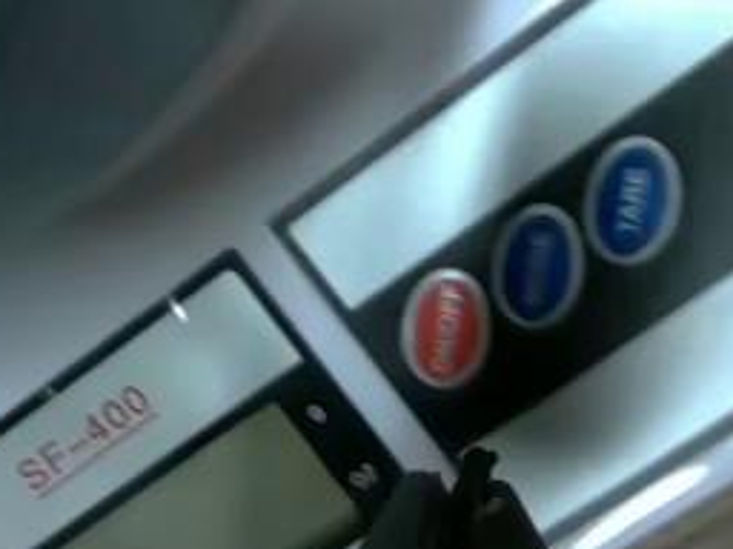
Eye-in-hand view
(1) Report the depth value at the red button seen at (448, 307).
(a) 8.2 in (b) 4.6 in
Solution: (b)
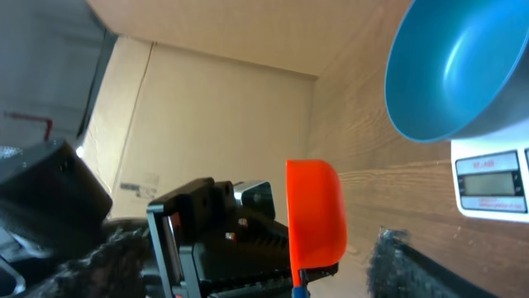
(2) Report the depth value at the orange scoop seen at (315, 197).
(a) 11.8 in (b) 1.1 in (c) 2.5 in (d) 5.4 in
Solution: (d)
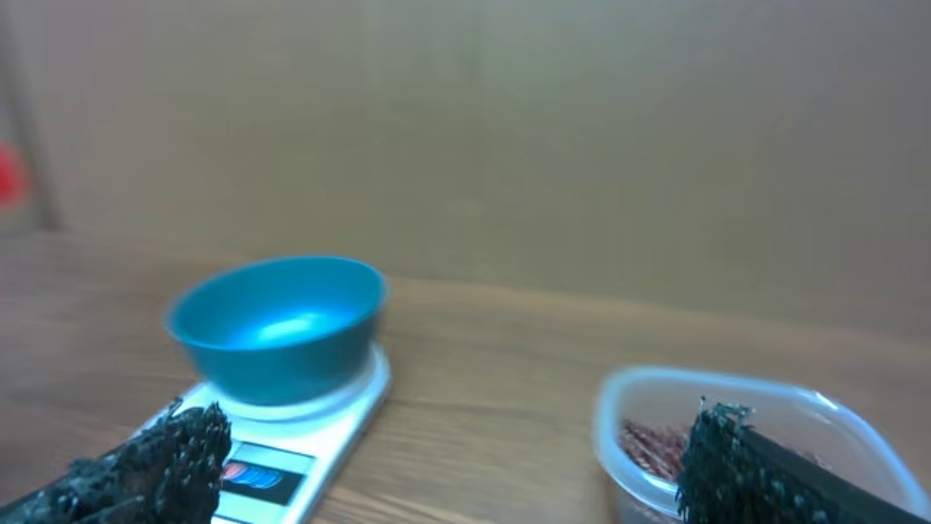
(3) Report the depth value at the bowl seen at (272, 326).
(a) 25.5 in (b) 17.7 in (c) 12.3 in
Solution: (b)
